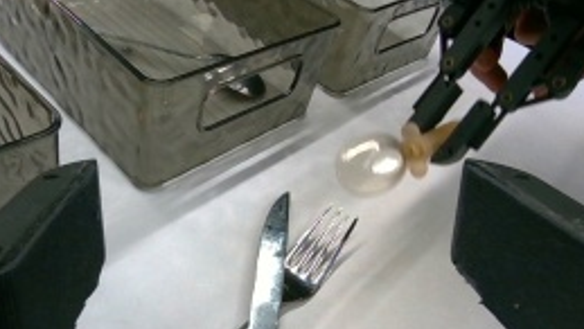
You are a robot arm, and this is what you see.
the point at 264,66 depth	28.1cm
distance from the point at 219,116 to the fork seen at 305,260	12.3cm
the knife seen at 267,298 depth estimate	24.1cm
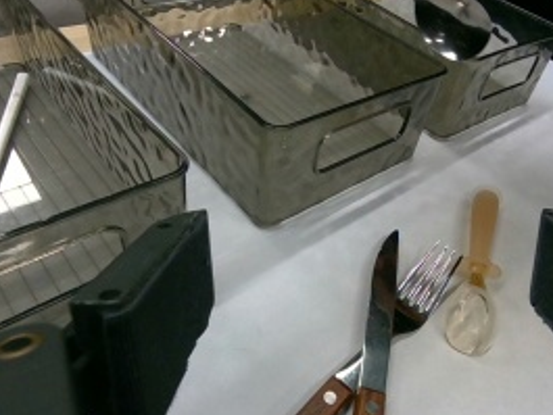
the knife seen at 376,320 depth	23.3cm
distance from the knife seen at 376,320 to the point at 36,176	22.2cm
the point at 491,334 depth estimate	23.8cm
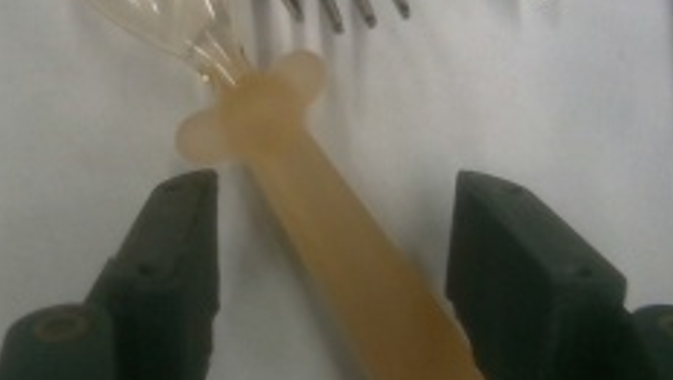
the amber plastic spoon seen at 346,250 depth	11.2cm
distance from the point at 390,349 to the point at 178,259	4.9cm
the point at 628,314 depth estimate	7.0cm
